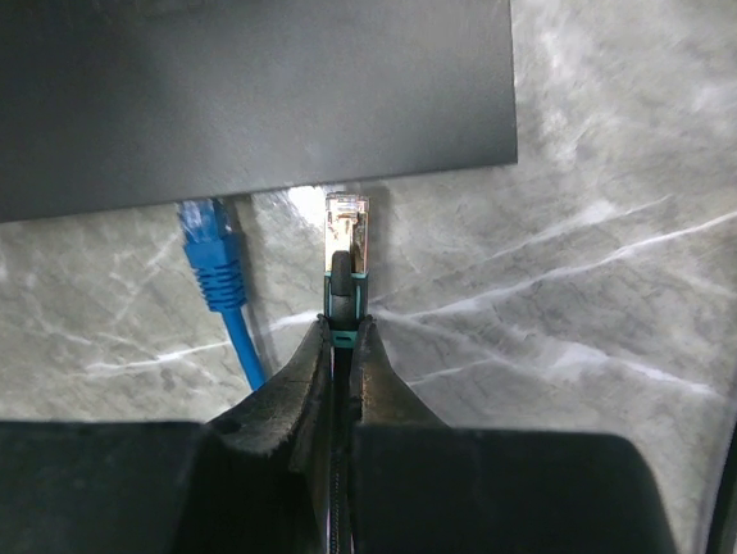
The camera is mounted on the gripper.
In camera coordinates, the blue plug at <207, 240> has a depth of 6 inches.
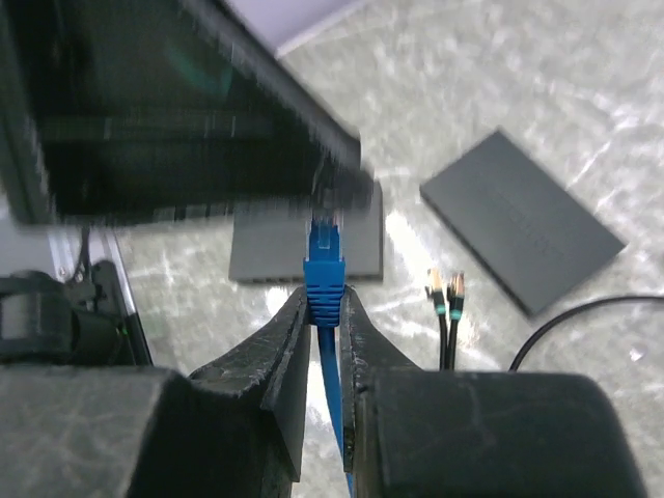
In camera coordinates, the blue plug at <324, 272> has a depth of 5 inches.
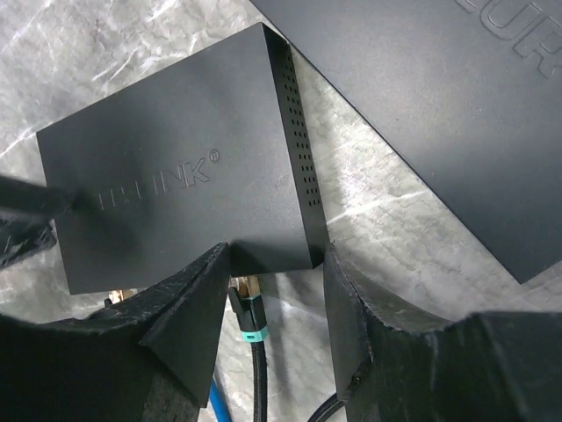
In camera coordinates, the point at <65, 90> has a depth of 9 inches.
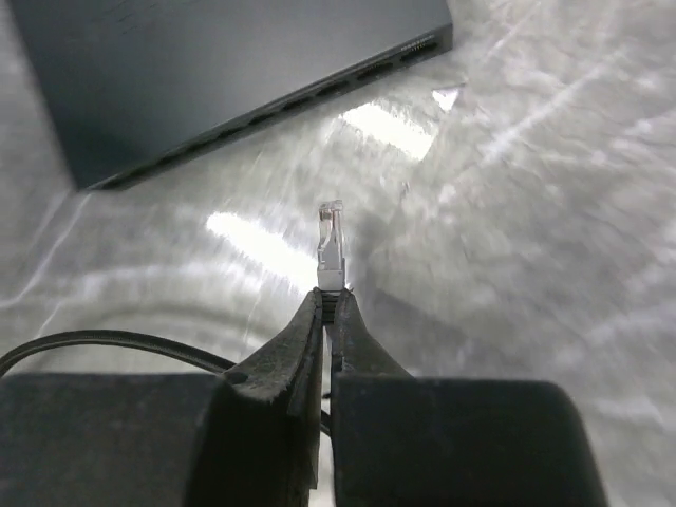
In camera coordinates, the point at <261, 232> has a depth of 7 inches.
